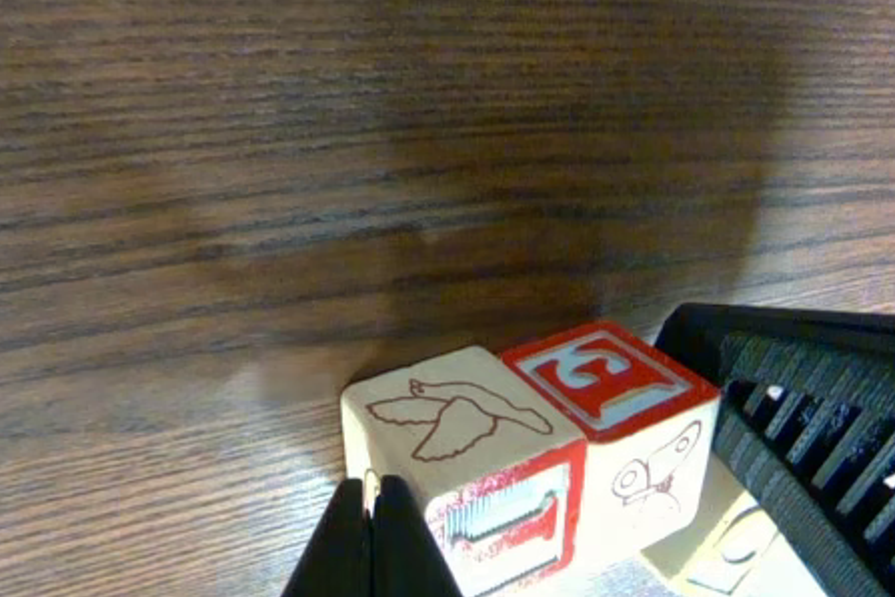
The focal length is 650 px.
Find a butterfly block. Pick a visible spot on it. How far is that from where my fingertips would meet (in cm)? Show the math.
Where the fingertips would meet: pixel (372, 512), depth: about 9.5 cm
Butterfly block: pixel (449, 427), depth: about 10.3 cm
Forward = object depth - fingertip depth = 10.3 - 9.5 = 0.8 cm
Right of the fingertips: about 1.2 cm
Down from the fingertips: about -1.1 cm
Total distance = sqrt(forward^2 + right^2 + down^2) = sqrt(0.8^2 + 1.2^2 + (-1.1)^2) = 1.8 cm
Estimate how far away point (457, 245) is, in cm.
11.4
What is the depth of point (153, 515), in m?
0.110
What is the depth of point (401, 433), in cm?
10.2
